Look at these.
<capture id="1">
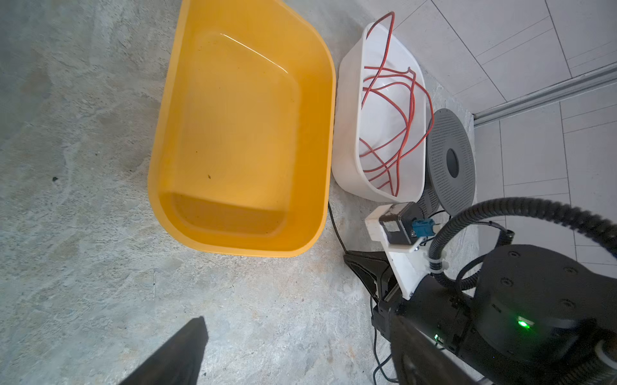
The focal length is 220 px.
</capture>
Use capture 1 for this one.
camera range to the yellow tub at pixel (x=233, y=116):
24.9 cm.
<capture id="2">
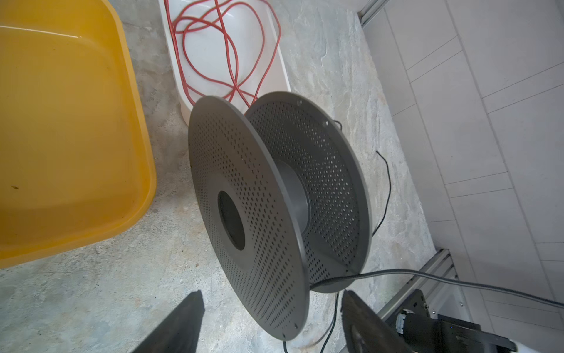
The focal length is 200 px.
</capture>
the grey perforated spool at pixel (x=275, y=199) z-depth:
11.1 cm.
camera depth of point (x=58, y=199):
19.9 cm.
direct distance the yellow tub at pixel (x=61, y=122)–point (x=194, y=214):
16.7 cm.
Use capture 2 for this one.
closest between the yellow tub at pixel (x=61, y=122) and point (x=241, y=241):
Point (x=241, y=241).
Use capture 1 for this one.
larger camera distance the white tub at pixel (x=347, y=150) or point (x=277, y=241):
The white tub at pixel (x=347, y=150).
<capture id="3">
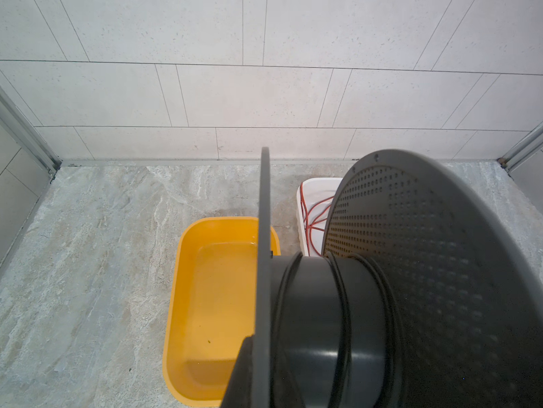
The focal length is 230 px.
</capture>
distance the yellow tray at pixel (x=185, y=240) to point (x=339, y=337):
32.1 cm.
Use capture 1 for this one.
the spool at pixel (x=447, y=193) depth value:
39.3 cm.
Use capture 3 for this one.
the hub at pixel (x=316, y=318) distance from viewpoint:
9.7 cm.
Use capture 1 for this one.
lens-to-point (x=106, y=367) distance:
17.8 cm.
